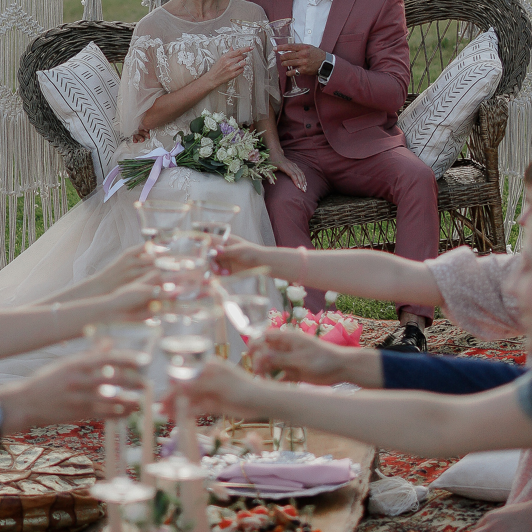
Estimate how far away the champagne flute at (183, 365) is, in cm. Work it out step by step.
Opposite edges: (191, 300), (182, 457)
Real size ≈ 19.4 cm
Size in the image = √((191 − 182)² + (457 − 300)²) = 157 px
Focal length ≈ 2450 px
Depth = focal length × real size / size in the image = 2450 × 19.4 / 157 = 302.7 cm
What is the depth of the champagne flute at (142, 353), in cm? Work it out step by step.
Opposite edges: (119, 321), (149, 462)
Real size ≈ 17.2 cm
Size in the image = √((149 − 119)² + (462 − 321)²) = 144 px
Depth = focal length × real size / size in the image = 2450 × 17.2 / 144 = 292.6 cm
